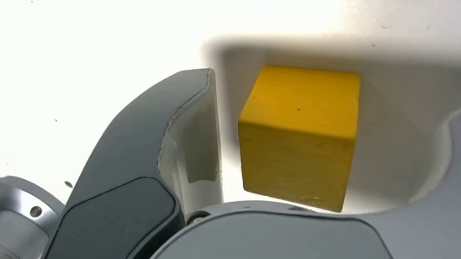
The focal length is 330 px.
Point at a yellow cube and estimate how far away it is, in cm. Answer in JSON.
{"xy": [299, 118], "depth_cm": 11.4}
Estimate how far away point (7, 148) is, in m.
0.303
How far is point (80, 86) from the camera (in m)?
0.205
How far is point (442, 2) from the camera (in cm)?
10.6
